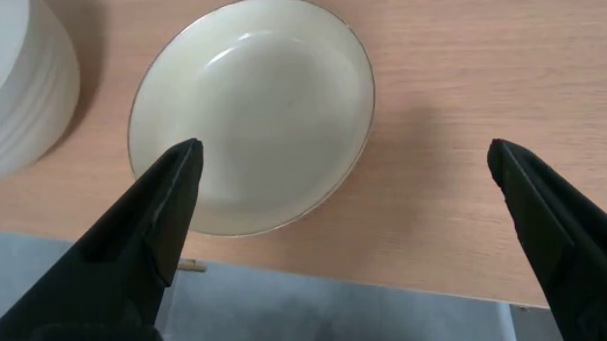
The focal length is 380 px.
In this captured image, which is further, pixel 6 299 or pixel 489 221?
pixel 6 299

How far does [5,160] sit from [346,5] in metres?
0.226

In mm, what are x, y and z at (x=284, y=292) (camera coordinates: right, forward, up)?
(-45, 974, -307)

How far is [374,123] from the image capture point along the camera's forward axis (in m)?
0.214

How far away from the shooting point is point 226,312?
3.298 feet

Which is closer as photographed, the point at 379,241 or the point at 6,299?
the point at 379,241

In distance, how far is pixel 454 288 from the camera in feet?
0.574

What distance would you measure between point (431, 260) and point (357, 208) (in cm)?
4.4

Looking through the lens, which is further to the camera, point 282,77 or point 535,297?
point 282,77

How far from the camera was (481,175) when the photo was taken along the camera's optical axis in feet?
0.619

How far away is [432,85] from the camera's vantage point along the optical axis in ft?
0.701

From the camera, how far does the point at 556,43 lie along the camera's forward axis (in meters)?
0.204

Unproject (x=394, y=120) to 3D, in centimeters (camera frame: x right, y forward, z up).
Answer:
(5.1, 21.1, 2.8)

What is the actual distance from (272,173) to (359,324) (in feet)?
2.585

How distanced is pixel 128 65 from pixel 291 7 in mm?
126

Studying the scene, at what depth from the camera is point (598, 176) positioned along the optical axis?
0.176m

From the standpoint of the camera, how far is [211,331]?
1005 millimetres

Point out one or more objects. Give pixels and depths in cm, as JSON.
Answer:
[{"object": "shallow bowl", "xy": [252, 113], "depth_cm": 23.5}]
